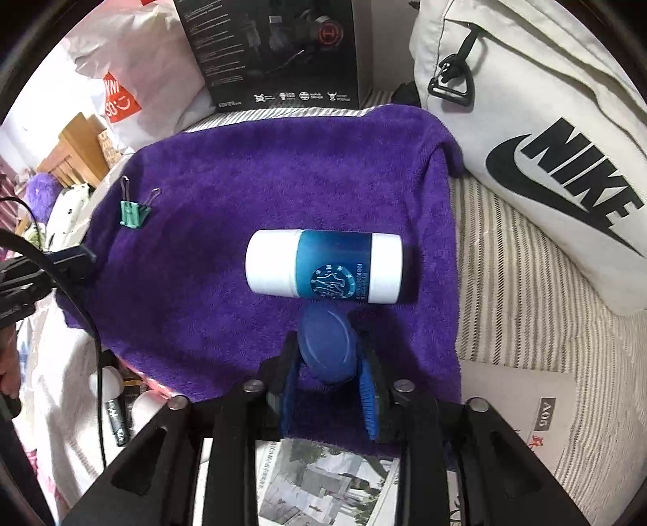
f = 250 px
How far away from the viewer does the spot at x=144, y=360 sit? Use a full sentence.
The estimated depth of the spot at x=144, y=360 from the camera is 101 mm.
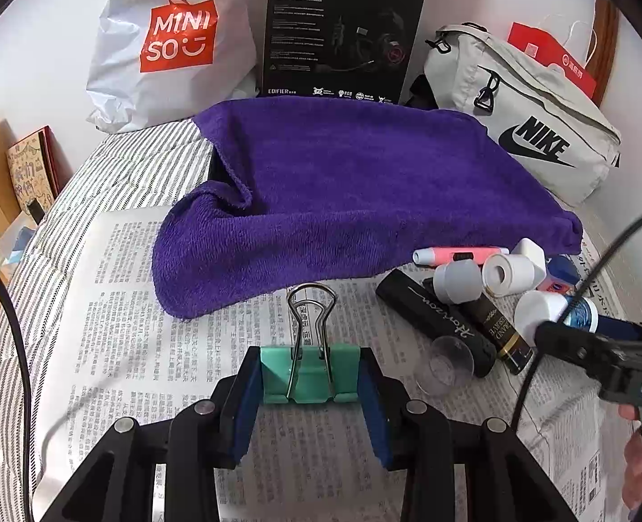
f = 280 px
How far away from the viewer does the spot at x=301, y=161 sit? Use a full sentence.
The estimated depth of the spot at x=301, y=161 from the camera is 231 mm.
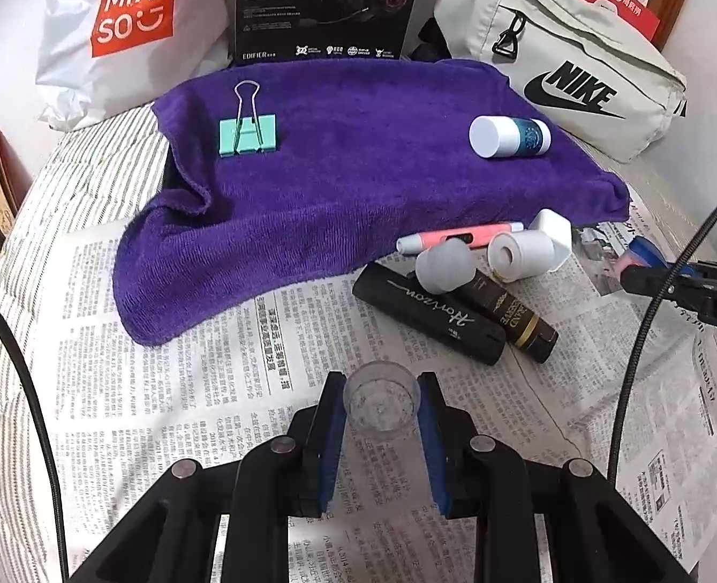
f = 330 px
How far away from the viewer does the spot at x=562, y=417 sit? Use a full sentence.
The estimated depth of the spot at x=562, y=417 from the camera is 137 mm.
